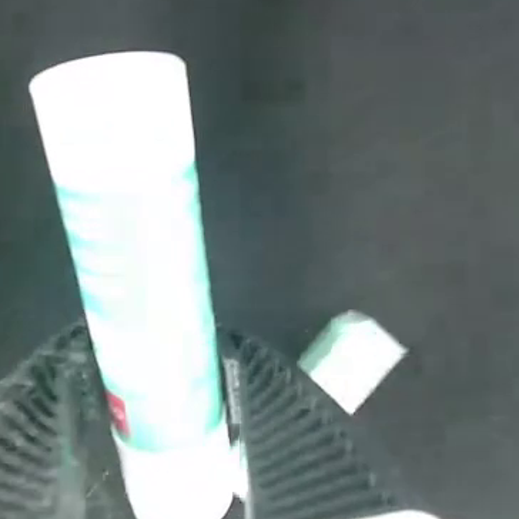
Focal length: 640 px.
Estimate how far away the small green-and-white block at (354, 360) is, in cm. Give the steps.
Real span ≈ 2.4 cm
Edge pixels: (321, 331), (380, 383)
Span in the image = √((380 − 321)² + (383 − 331)²) = 79 px
Depth = focal length × real span / span in the image = 640 × 2.4 / 79 = 19.4 cm
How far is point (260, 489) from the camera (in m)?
0.092
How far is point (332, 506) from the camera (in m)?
0.089
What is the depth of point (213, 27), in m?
0.178
